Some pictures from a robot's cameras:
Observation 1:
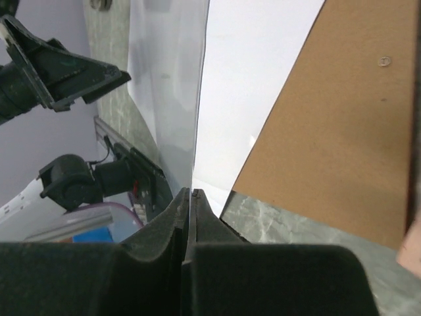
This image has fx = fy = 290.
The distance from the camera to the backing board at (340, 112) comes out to 170 millimetres.
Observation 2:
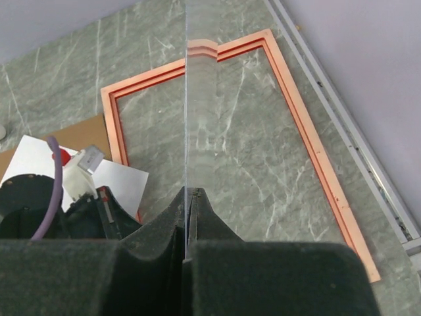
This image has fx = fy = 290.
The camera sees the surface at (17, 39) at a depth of 588 millimetres.
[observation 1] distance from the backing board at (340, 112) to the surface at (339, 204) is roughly 59 millimetres
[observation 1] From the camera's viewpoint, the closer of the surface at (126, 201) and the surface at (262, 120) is the surface at (262, 120).
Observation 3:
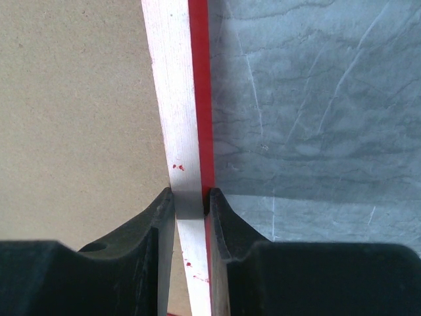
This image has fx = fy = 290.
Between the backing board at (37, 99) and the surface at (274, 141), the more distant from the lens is the backing board at (37, 99).
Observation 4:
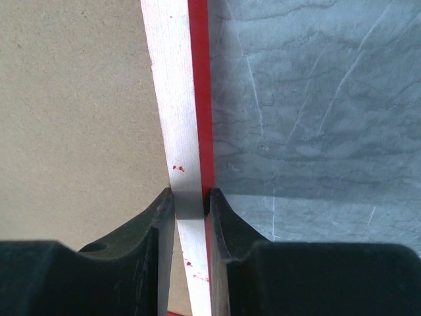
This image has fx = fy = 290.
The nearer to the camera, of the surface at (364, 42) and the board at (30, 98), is the surface at (364, 42).
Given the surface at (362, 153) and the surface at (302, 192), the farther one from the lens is the surface at (302, 192).
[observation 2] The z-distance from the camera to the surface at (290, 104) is 489 millimetres.
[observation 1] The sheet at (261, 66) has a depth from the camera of 215 millimetres.
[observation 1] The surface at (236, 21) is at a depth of 226 millimetres.
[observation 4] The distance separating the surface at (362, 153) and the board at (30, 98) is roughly 166 millimetres.
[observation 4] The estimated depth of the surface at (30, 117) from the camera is 159 millimetres.
